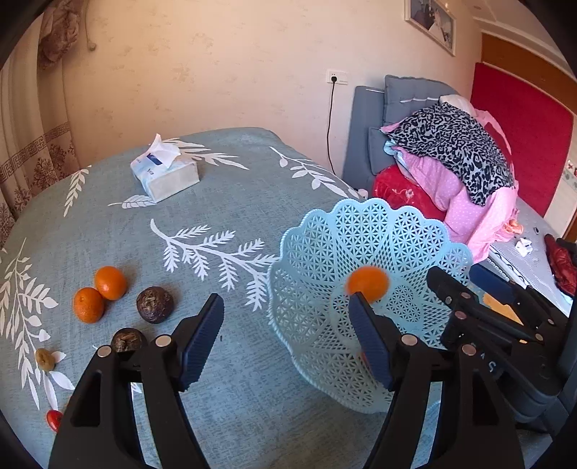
Say which is nearer to the lens: the spot at (239, 151) or the spot at (154, 254).
the spot at (154, 254)
the depth at the spot at (132, 242)? (in inches)
9.8 inches
Find the distance between the spot at (263, 385) and the camera. (in inches)
5.9 inches
Please compare the spot at (199, 393) and the spot at (249, 261) and say which is nearer to the camera.
the spot at (199, 393)
Calculate the distance from the spot at (154, 254) to the spot at (263, 385). (in inches)
7.7 inches
Work out how far the spot at (105, 298) is from the spot at (199, 393). (in inches)
6.1 inches
Length of the straight line joining the spot at (239, 151) and the spot at (132, 242)? (in inches)
11.9 inches
